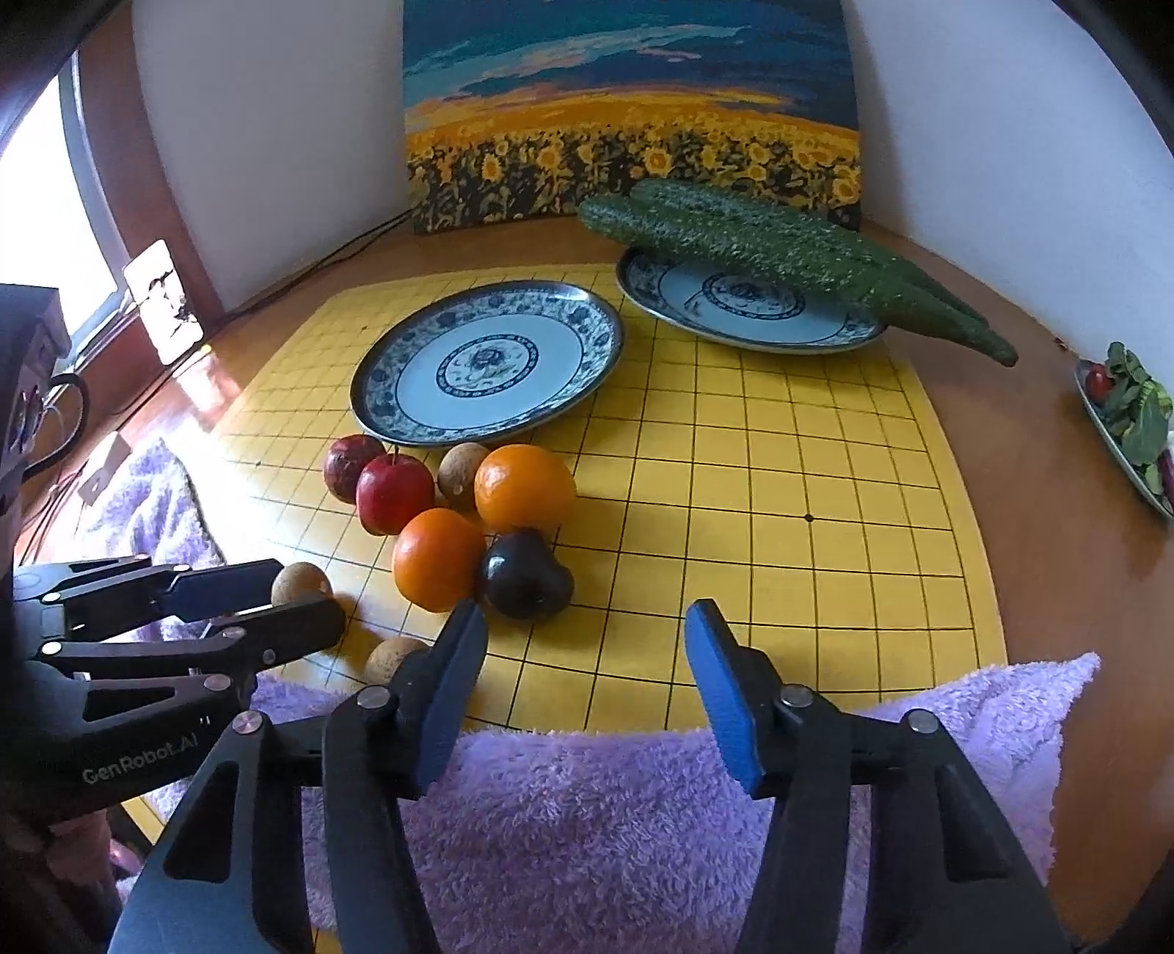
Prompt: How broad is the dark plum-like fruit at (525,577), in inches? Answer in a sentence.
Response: The breadth of the dark plum-like fruit at (525,577) is about 1.1 inches.

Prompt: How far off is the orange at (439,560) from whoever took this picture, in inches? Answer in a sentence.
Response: From the viewpoint of this photo, the orange at (439,560) is 5.3 inches away.

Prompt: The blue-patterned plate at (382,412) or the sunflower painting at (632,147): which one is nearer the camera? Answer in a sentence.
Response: In this photo, of the blue-patterned plate at (382,412) and the sunflower painting at (632,147), the one closer to the camera is the blue-patterned plate.

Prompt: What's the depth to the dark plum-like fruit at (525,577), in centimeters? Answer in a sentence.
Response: The dark plum-like fruit at (525,577) is at a depth of 13.1 centimeters.

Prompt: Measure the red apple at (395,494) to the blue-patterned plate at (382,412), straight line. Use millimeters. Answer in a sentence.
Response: The 3D distance between the red apple at (395,494) and the blue-patterned plate at (382,412) comes to 80 millimeters.

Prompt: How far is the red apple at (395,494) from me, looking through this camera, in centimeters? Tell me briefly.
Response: The red apple at (395,494) sits 15.1 centimeters from the camera.

